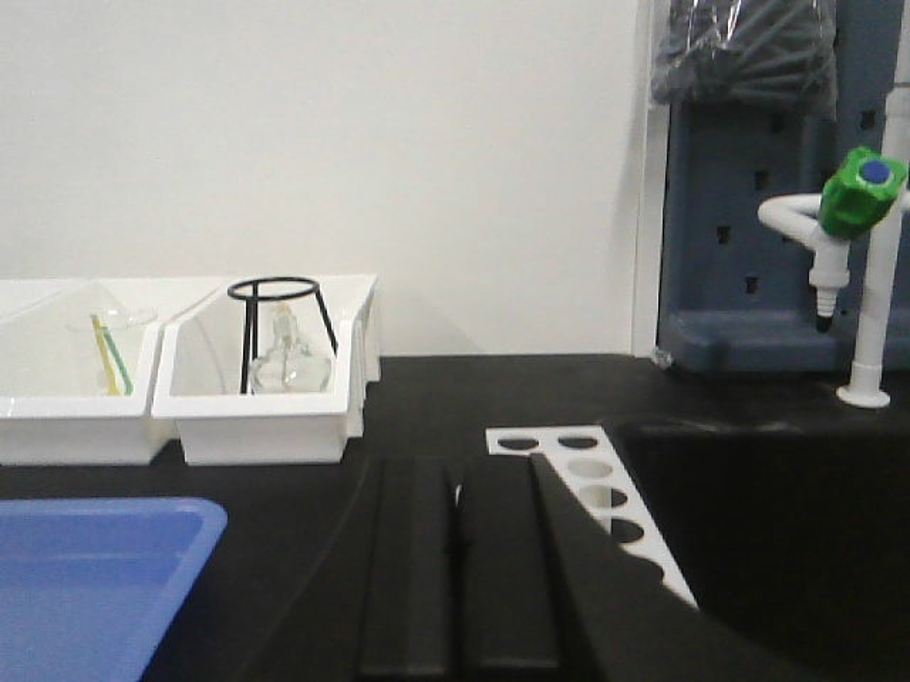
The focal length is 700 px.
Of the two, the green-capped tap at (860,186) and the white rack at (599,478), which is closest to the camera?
The white rack
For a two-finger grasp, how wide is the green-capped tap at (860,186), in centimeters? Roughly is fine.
4 cm
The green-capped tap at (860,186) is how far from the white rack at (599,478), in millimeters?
244 mm
